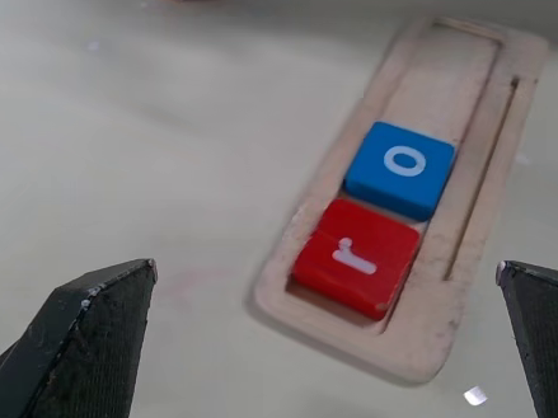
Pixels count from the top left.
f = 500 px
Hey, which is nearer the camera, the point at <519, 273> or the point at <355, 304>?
The point at <519, 273>.
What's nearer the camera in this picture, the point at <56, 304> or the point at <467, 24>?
The point at <56, 304>.
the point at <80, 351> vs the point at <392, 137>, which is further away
The point at <392, 137>.
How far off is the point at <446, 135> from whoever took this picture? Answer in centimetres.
19 cm.
